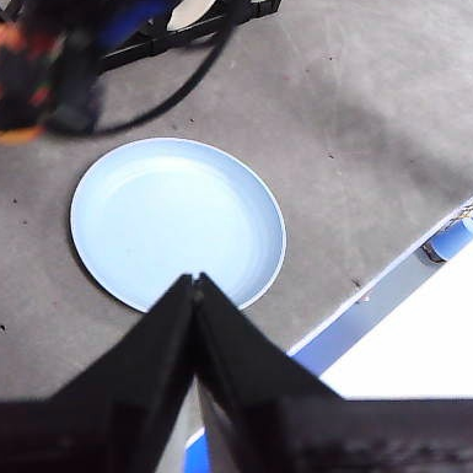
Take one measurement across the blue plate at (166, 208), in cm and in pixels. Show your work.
True size ~ 19.8 cm
Edge pixels: (72, 226), (283, 220)
Apparent size = sqrt((283 - 72)**2 + (226 - 220)**2) = 211 px
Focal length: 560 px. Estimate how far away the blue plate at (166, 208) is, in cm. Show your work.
Distance from the camera = focal length * true size / apparent size = 560 * 19.8 / 211 = 52.5 cm
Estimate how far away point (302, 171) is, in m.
0.60
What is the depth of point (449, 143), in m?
0.68
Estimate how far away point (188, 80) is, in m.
0.65
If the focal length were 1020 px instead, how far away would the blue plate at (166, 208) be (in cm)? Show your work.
Distance from the camera = focal length * true size / apparent size = 1020 * 19.8 / 211 = 95.7 cm
